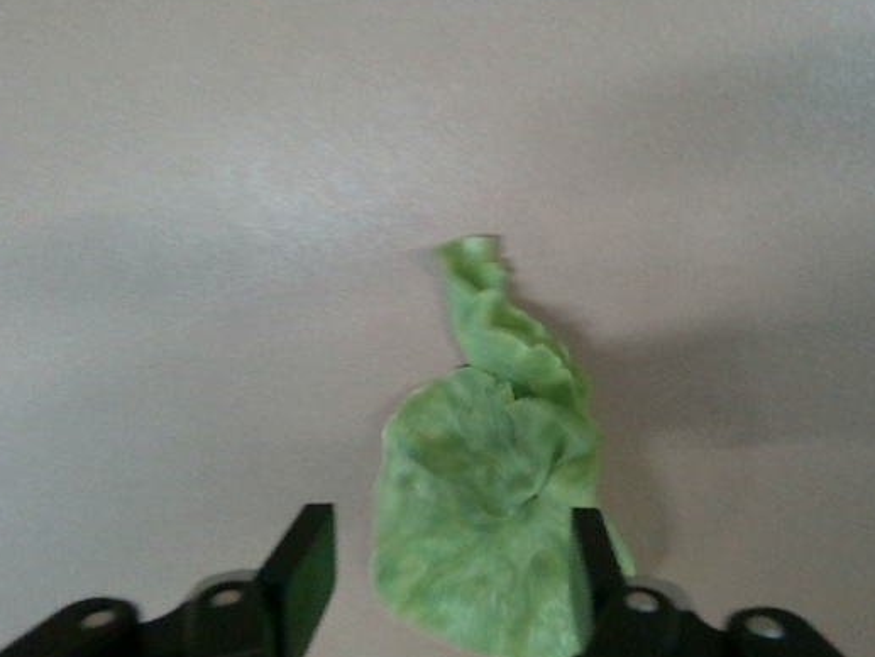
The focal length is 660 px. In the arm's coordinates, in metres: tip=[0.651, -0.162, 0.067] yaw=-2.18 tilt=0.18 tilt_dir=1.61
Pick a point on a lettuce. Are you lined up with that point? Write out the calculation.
Lettuce: at (496, 500)
Where the gripper would land: (487, 459)
Error right in the picture ≈ 0.002 m
Error up in the picture ≈ -0.017 m
Picture right, in the arm's axes = (cos(yaw), sin(yaw)) = (cos(-2.18), sin(-2.18)) = (-0.572, -0.820)
Picture up, in the arm's axes = (-sin(yaw), cos(yaw)) = (0.820, -0.572)
Move = error right × picture right + error up × picture up = 0.002 × (-0.572, -0.820) + (-0.017) × (0.820, -0.572) = (-0.015, 0.008) m
New position = tip + move = (0.651, -0.162) + (-0.015, 0.008) = (0.636, -0.154) m
Distance to move = √((-0.015)² + 0.008²) = 0.017 m
Lined up (within 0.02 m)? 0.017 < 0.02, so yes
